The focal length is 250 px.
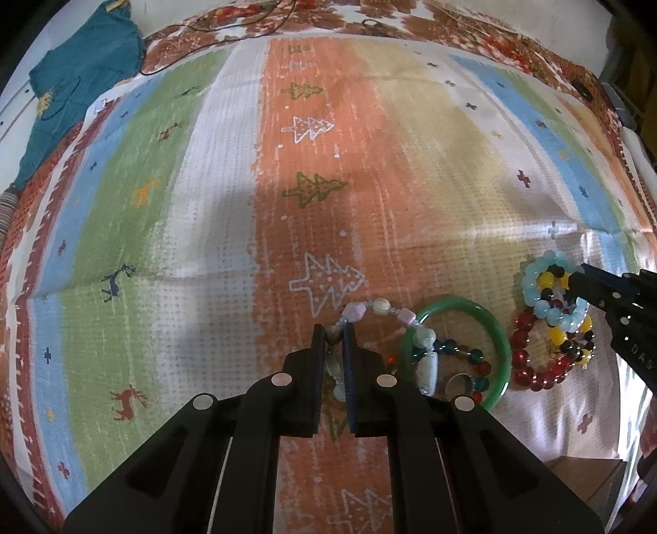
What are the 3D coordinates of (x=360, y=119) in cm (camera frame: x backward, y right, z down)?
(-19.0, 2.4, -13.1)

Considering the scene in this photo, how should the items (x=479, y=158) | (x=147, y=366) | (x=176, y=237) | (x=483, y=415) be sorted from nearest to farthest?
(x=483, y=415) < (x=147, y=366) < (x=176, y=237) < (x=479, y=158)

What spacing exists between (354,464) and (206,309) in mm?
116

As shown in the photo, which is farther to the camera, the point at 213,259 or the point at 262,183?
the point at 262,183

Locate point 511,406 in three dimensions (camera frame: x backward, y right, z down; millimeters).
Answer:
(-112, 112, 85)

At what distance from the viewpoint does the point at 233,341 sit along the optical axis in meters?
0.12

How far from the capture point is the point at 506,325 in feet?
0.43

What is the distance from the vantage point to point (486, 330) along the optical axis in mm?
131

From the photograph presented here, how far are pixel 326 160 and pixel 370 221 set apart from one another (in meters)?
0.06

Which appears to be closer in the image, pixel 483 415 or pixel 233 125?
pixel 483 415

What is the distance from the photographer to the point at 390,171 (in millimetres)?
168

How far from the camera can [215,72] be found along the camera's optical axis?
0.23 meters

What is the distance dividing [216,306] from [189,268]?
0.103ft

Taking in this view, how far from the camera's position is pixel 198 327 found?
12.4 cm

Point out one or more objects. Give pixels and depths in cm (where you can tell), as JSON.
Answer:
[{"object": "pale stone-bead bracelet", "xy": [384, 306]}, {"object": "striped woven cloth", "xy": [205, 205], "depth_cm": 15.2}, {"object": "metal ring", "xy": [453, 382]}, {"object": "thin cable", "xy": [246, 24]}, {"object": "green bangle", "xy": [498, 328]}, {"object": "small multicolour bead bracelet", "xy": [472, 355]}]

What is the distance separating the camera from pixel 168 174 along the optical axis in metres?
0.16

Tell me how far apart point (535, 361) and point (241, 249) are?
0.20 meters

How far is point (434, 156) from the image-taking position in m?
0.18
